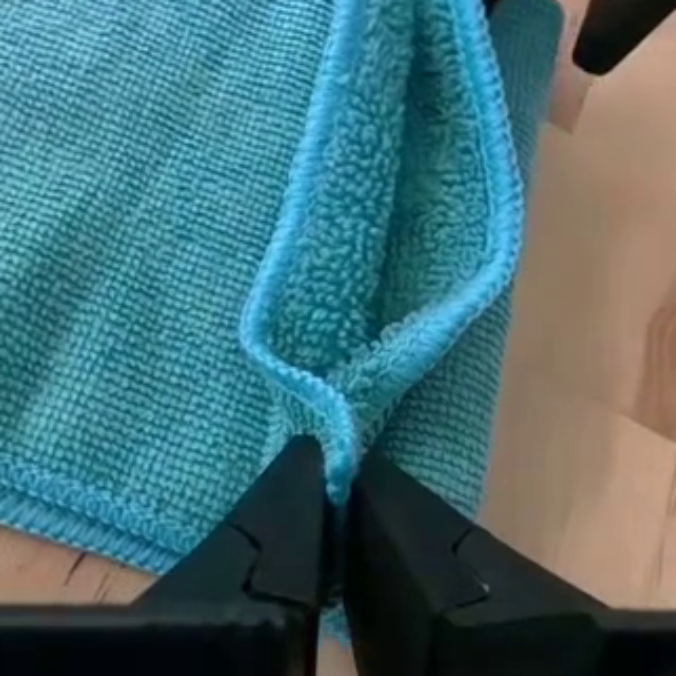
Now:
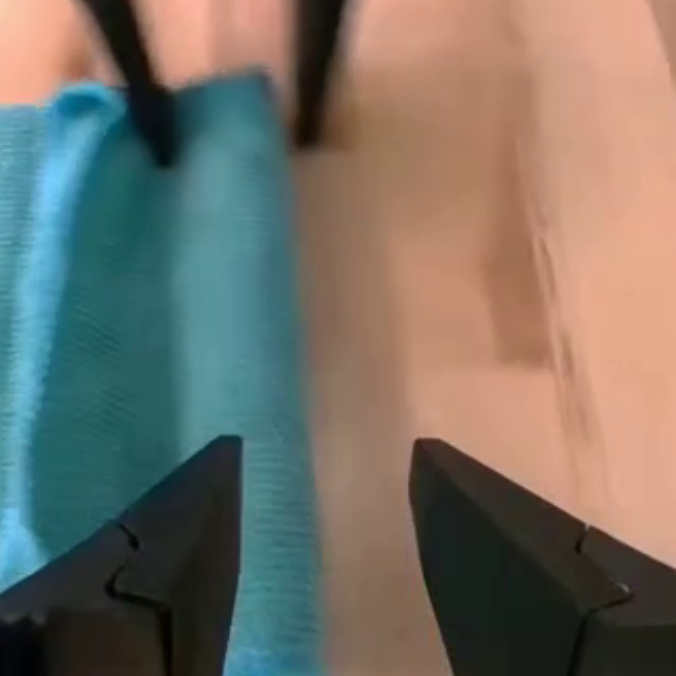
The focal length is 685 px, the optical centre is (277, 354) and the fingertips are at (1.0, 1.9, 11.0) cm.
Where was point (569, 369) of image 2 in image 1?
out of view
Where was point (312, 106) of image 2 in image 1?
[597, 65]
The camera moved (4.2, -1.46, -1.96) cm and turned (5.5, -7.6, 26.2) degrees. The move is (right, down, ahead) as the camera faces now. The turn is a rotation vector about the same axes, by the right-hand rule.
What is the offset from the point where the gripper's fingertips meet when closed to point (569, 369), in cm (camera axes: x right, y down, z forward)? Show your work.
Same point in image 1: out of view, so can't triangulate
Depth by eye ≈ 14.3 cm
Right of the camera = (x − centre x) × depth ÷ focal length = (569 − 277) × 14.3 ÷ 685 = 6.1 cm
Down from the camera = (y − centre y) × depth ÷ focal length = (369 − 354) × 14.3 ÷ 685 = 0.3 cm
Offset = (right, down, depth) − fingertips = (6.1, 0.3, 14.3) − (1.0, 1.9, 11.0) = (5.1, -1.6, 3.3) cm
Between the fingers? no
